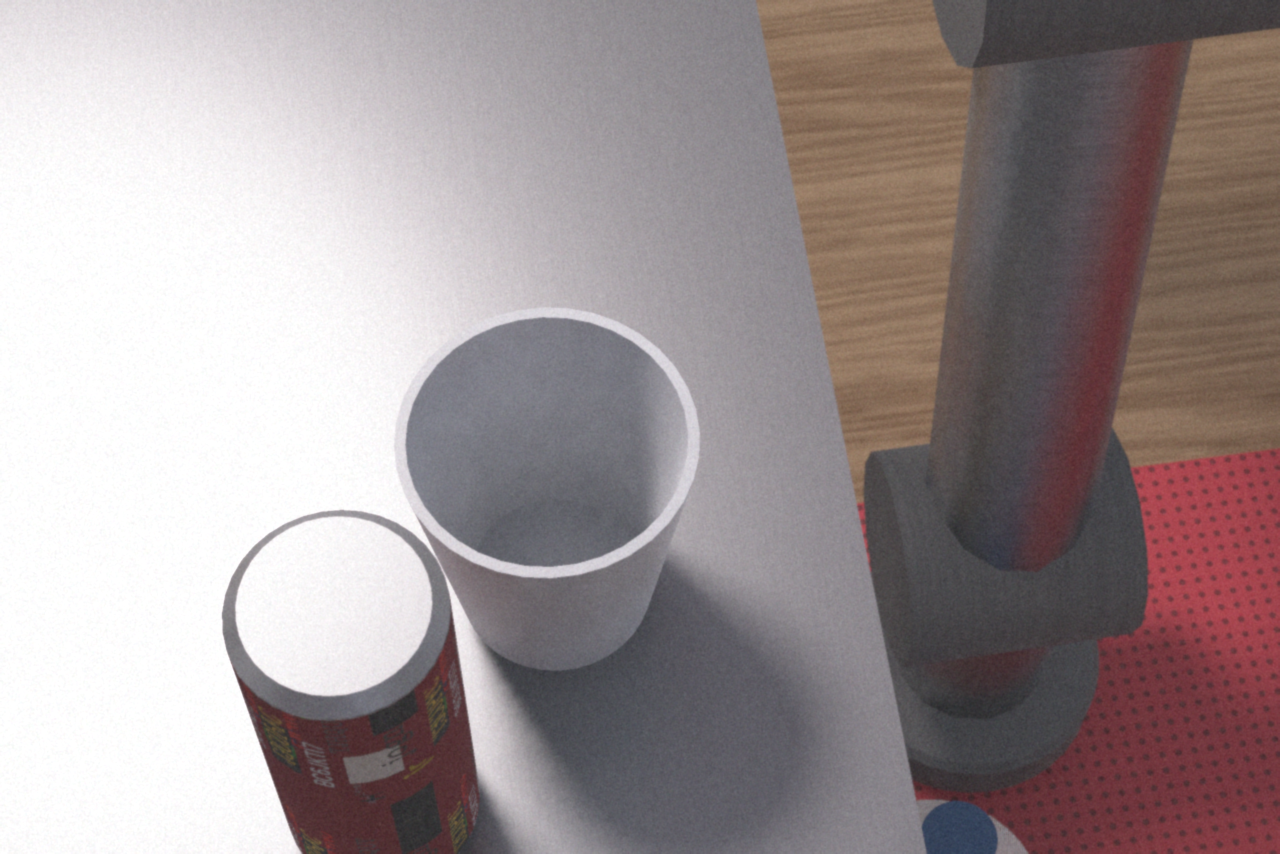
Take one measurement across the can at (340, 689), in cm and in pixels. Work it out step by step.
Physical size ~ 5.2 cm
Edge pixels: (245, 704), (461, 671)
Size in the image = sqrt((461 - 245)**2 + (704 - 671)**2) = 219 px
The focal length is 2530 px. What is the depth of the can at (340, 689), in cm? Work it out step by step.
Depth = focal length * physical size / size in the image = 2530 * 5.2 / 219 = 60.1 cm
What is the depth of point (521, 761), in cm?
70.7
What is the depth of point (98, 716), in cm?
71.3
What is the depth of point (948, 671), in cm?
125.2
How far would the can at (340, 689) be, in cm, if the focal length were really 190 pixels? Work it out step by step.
Depth = focal length * physical size / size in the image = 190 * 5.2 / 219 = 4.5 cm
